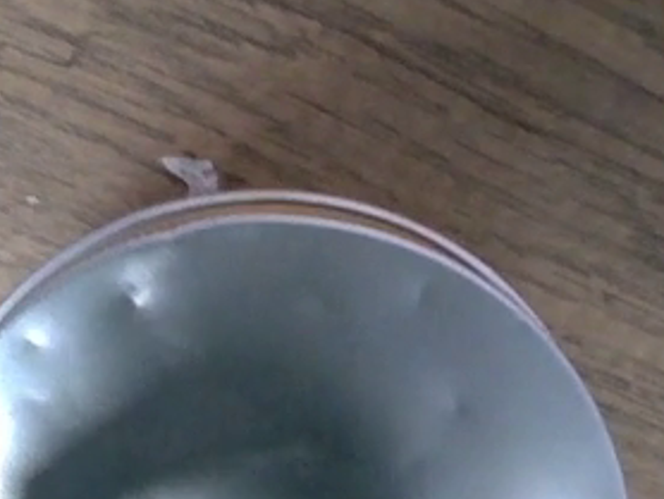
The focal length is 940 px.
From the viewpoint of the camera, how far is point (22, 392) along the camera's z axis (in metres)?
0.095

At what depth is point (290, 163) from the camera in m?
0.166

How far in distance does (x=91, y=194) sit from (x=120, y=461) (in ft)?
0.247

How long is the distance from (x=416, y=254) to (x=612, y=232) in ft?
0.286

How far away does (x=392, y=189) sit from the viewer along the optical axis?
0.169 m

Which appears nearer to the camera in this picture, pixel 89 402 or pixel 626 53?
pixel 89 402

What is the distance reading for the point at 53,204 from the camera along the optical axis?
0.161m

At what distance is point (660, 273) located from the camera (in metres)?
0.178

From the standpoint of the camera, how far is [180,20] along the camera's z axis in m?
0.161

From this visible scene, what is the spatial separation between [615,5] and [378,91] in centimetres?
4.3

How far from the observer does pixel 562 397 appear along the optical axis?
10.4 centimetres

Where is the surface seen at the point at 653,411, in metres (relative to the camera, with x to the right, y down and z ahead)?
(0.058, 0.030, 0.181)

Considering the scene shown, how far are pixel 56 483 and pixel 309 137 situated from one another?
0.285 feet

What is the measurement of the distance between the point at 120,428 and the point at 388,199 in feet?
0.276

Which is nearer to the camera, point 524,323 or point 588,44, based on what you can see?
point 524,323

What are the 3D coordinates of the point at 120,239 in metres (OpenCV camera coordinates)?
(-0.023, -0.001, 0.097)

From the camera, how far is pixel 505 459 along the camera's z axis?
0.341 ft

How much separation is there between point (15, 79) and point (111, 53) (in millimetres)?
17

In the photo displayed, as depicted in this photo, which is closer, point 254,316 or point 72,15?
point 254,316

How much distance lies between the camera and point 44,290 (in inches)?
3.74

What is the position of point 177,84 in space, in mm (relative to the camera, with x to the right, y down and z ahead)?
(-27, -29, 162)
